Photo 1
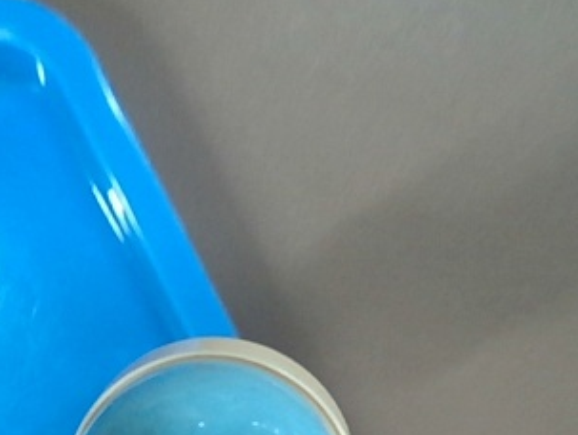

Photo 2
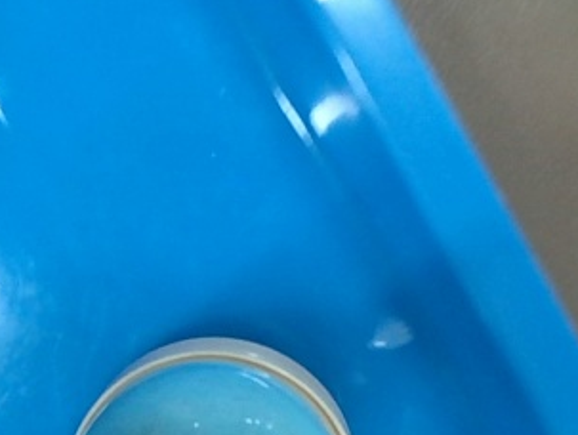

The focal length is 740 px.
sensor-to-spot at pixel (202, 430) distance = 13 cm
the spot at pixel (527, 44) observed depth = 18 cm
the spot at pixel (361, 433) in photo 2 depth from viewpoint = 18 cm
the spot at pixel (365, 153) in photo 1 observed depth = 26 cm
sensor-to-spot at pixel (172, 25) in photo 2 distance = 17 cm
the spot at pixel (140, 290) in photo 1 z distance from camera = 26 cm
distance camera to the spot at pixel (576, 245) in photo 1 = 27 cm
